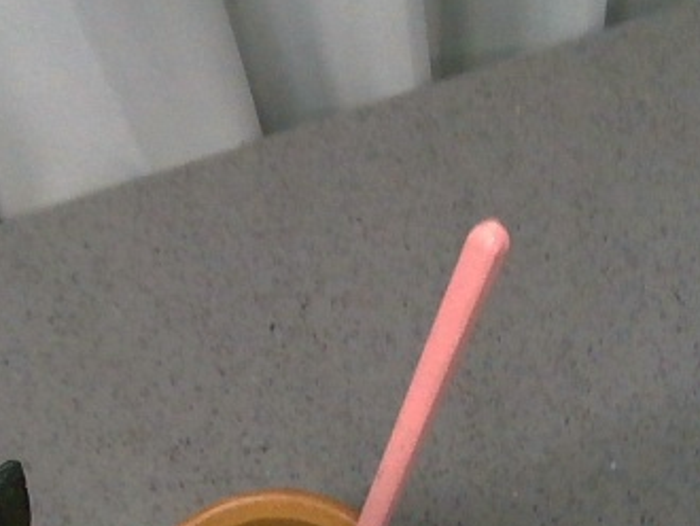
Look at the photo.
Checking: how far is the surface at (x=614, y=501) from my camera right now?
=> 34 cm.
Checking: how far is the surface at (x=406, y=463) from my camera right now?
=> 19 cm.
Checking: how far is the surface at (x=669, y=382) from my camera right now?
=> 37 cm.
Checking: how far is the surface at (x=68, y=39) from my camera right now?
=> 41 cm.
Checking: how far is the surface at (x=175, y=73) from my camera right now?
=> 45 cm.
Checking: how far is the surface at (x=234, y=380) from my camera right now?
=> 40 cm.
